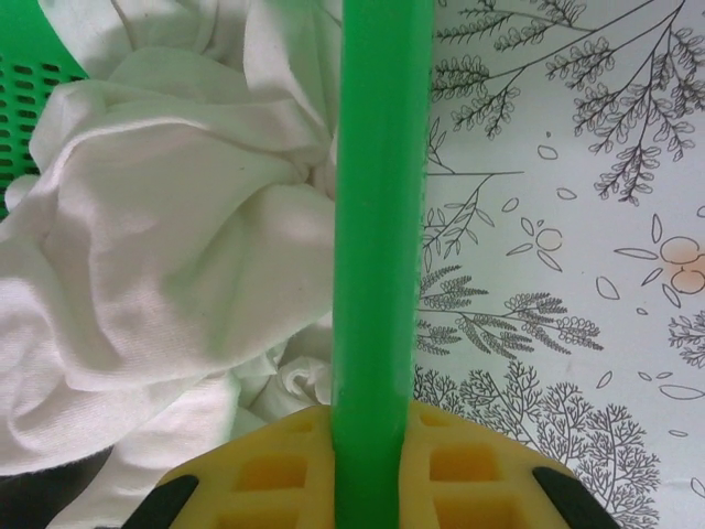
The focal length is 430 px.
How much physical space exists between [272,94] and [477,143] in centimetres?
8.0

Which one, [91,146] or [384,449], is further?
[91,146]

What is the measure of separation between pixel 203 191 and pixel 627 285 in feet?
0.470

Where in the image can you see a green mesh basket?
[381, 166]

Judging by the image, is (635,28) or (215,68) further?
(215,68)

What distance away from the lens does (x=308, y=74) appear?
6.31 inches

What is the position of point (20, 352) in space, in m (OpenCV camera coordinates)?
(-0.113, 0.029, 0.143)

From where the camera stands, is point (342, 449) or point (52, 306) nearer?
point (342, 449)

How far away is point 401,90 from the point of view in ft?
0.211

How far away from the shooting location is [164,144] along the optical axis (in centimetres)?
14.6

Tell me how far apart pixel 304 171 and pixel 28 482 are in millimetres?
256

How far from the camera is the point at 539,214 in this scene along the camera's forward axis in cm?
14.9

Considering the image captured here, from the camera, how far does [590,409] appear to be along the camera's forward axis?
0.491 feet

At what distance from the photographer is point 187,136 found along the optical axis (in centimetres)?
14.9

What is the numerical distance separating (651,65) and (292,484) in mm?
148

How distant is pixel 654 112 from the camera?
0.128m

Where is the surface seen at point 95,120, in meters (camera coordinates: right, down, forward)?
(-0.092, -0.051, 0.149)

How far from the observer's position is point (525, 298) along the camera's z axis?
155 mm
